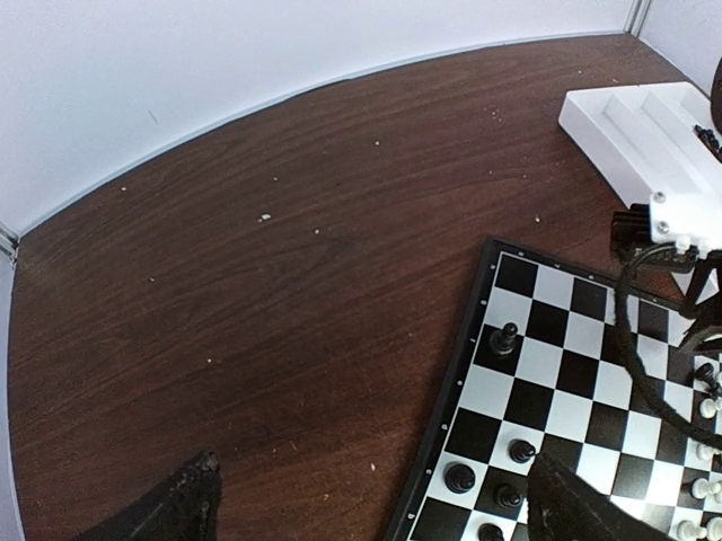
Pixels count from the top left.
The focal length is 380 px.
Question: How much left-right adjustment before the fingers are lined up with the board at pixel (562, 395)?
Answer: Something like 5.2 inches right.

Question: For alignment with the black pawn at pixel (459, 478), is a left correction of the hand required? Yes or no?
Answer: no

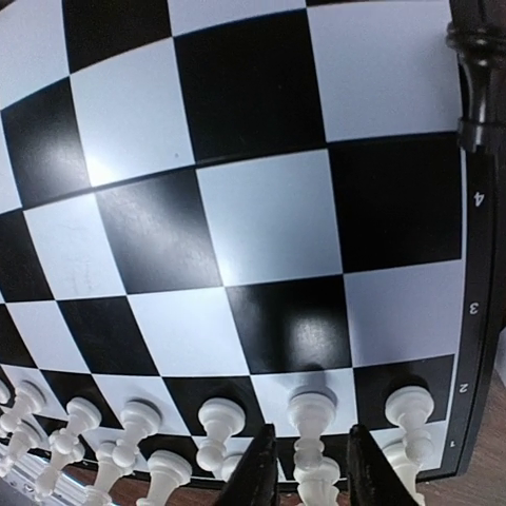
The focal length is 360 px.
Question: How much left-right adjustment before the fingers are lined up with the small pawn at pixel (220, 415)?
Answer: Something like 1.2 inches left.

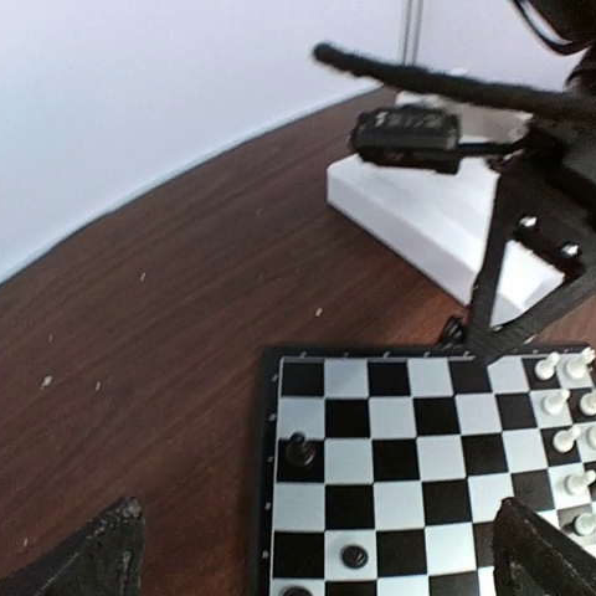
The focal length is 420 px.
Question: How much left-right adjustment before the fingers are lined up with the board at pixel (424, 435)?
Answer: Something like 2.9 inches right.

